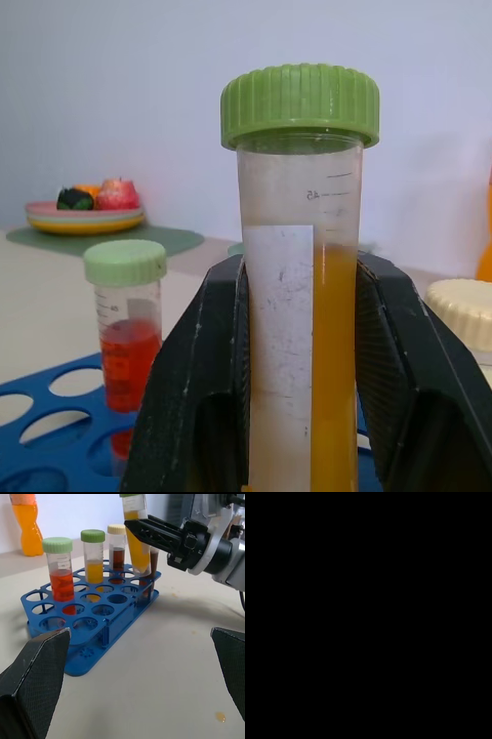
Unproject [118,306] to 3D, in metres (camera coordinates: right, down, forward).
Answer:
(-0.053, 0.025, 0.171)

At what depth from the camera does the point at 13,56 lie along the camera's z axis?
2.796ft

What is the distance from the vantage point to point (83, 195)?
2.296 feet

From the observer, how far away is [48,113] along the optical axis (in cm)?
84.3

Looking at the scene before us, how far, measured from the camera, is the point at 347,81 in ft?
0.23

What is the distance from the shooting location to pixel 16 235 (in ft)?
2.30

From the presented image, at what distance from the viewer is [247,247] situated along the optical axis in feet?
0.28

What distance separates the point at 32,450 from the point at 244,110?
161mm

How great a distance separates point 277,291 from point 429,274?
1.645ft

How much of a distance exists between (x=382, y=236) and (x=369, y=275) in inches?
19.74

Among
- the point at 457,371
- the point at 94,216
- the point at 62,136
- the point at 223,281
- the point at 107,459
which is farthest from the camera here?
the point at 62,136

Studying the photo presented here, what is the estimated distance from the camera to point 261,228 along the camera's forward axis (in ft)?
0.26

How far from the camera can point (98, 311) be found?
17.7 centimetres

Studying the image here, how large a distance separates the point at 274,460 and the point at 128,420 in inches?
4.62

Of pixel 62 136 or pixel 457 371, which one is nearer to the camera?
pixel 457 371

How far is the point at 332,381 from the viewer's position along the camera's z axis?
0.08 metres

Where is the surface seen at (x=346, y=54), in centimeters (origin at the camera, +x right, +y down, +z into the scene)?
(13.4, -25.7, 53.4)

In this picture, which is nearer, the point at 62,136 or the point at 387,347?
the point at 387,347

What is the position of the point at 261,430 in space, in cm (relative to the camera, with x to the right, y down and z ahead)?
(0.3, 3.8, 8.4)

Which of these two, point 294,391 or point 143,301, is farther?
point 143,301

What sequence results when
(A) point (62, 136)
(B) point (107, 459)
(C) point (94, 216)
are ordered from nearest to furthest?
(B) point (107, 459) < (C) point (94, 216) < (A) point (62, 136)

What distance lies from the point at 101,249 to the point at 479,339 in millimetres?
149
